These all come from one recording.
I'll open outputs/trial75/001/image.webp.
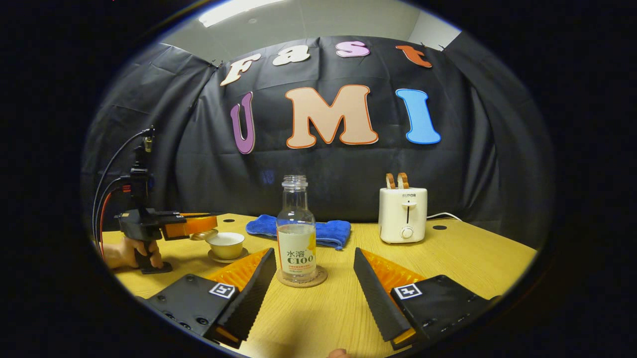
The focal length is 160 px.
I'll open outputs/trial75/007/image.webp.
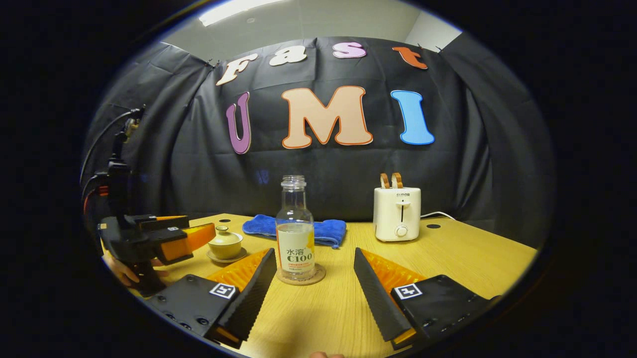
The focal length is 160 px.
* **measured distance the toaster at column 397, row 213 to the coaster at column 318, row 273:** 31 centimetres
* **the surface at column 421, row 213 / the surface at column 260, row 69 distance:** 137 centimetres
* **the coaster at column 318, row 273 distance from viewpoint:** 29 centimetres
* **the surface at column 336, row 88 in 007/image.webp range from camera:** 69 centimetres
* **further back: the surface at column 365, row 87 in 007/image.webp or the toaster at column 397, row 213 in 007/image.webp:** The surface at column 365, row 87 in 007/image.webp
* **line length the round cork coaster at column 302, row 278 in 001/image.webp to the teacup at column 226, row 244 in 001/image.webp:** 19 centimetres
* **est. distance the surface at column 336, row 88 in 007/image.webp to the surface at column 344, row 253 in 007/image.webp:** 84 centimetres
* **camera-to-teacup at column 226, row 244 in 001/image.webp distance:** 29 centimetres
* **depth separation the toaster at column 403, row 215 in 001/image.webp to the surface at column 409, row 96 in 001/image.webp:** 17 centimetres
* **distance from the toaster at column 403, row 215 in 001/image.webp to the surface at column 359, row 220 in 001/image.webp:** 31 centimetres
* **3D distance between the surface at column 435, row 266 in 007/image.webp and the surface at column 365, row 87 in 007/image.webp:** 89 centimetres
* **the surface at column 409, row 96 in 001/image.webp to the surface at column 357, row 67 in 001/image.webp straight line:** 34 centimetres
